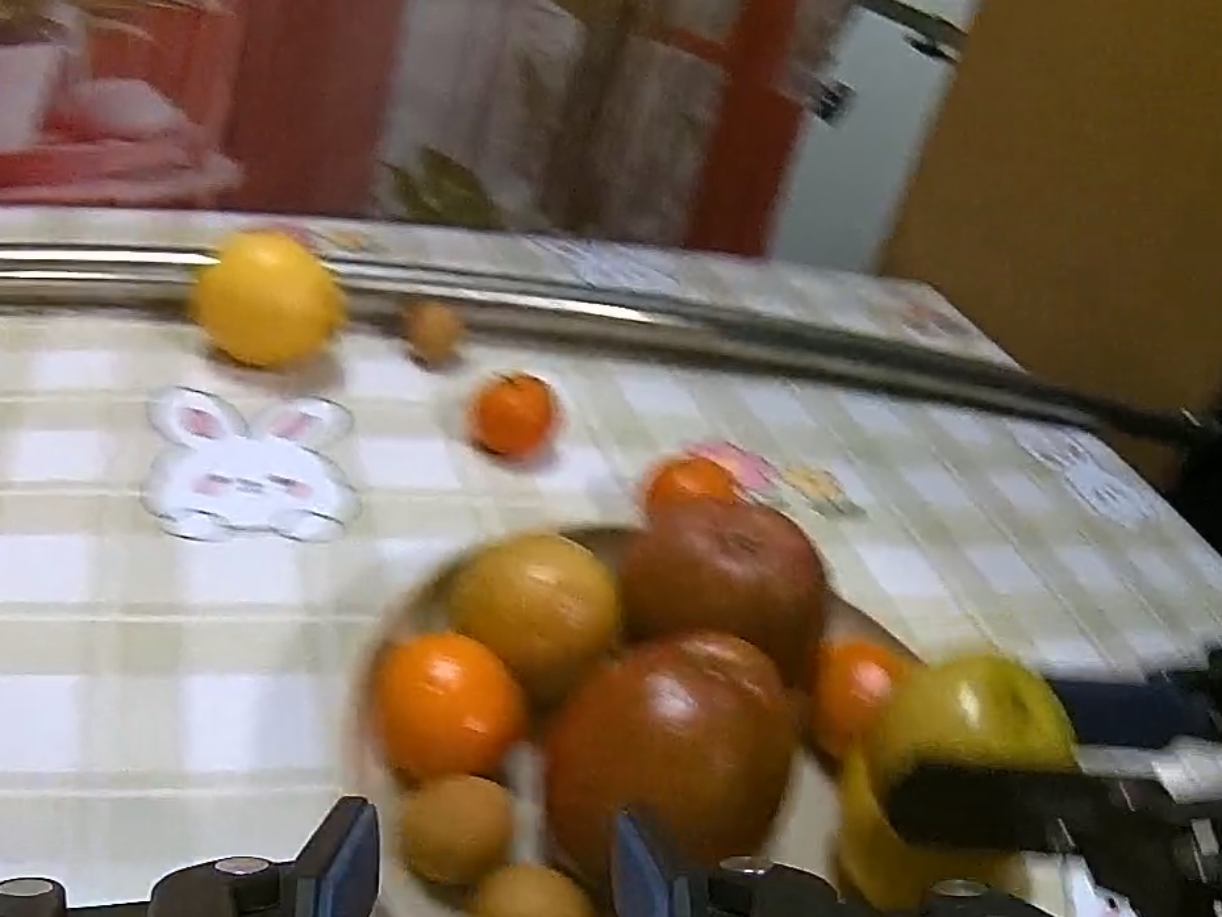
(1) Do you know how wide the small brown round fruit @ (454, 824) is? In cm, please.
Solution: 2.6 cm
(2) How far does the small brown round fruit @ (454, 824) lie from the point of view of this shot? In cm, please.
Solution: 21.5 cm
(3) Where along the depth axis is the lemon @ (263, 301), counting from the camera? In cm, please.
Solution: 36.6 cm
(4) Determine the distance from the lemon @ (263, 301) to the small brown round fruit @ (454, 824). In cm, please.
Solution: 23.7 cm
